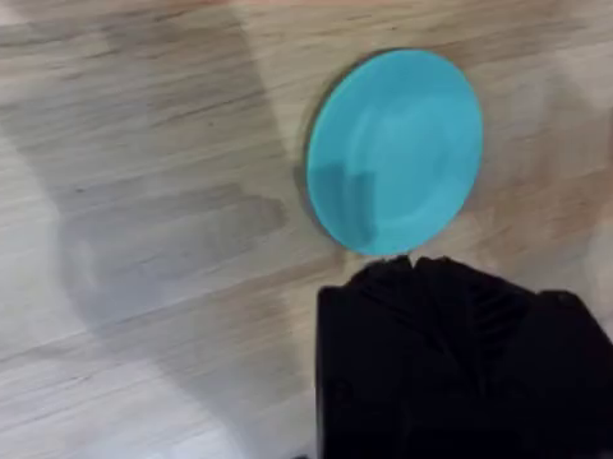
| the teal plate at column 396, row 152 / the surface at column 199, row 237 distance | 4.6 inches. |
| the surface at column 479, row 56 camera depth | 10.5 inches. |
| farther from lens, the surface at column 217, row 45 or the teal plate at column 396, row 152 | The teal plate at column 396, row 152. |
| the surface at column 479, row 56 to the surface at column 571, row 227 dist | 6.6 inches. |
